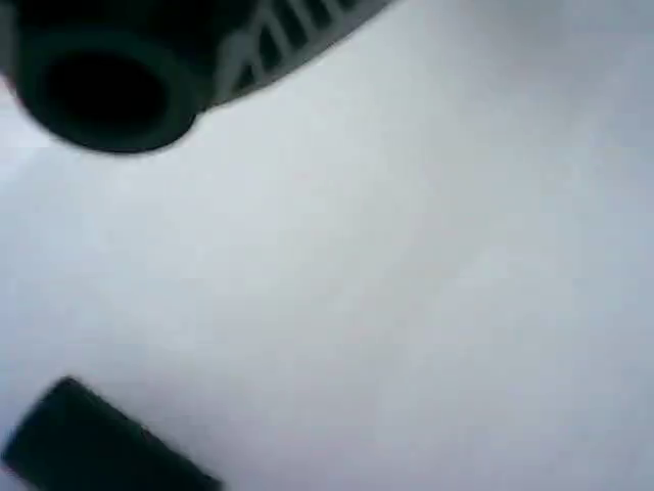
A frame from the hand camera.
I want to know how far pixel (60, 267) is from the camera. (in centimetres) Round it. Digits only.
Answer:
22
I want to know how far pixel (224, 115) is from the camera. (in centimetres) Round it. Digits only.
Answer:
21
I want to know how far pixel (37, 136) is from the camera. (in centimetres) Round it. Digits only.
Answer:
21
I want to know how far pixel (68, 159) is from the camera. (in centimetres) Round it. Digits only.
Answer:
21
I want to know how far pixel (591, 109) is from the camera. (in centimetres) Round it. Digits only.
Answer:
21
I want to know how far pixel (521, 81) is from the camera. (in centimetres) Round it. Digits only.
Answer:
21
